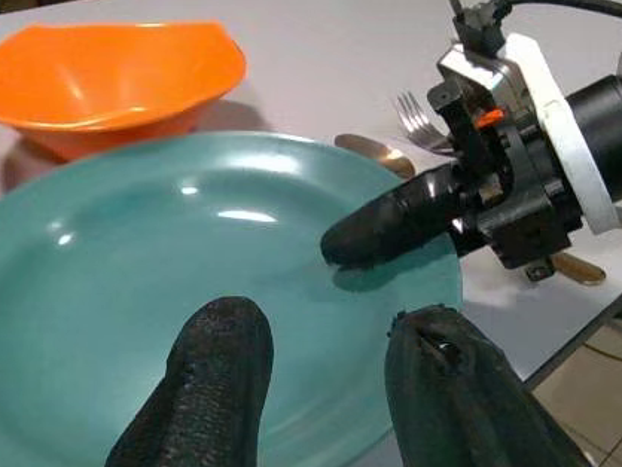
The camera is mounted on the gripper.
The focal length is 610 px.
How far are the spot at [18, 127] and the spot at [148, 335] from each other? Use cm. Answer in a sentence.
It's about 13.5 centimetres.
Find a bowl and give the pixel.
[101, 78]
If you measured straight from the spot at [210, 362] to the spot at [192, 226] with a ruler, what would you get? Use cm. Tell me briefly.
Estimated: 23.8 centimetres.
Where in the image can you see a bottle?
I can't spot any bottle.
